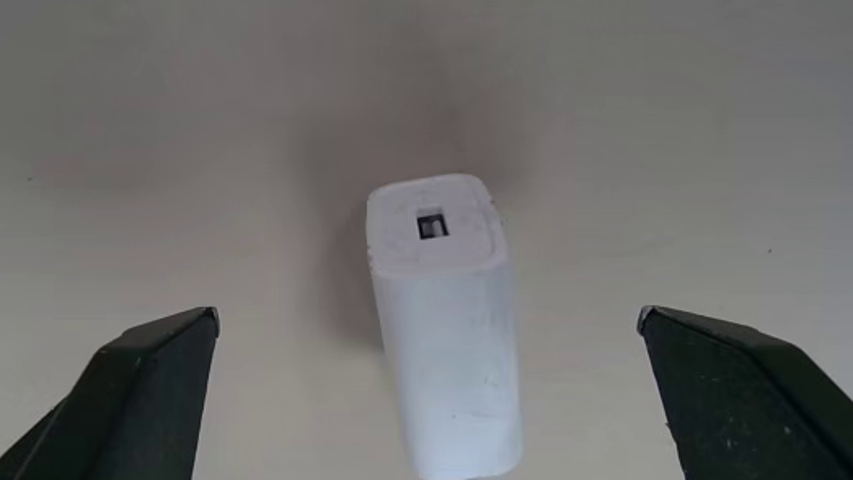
the small white boxy charger long side (cm): 5.4
the small white boxy charger width across (cm): 2.1
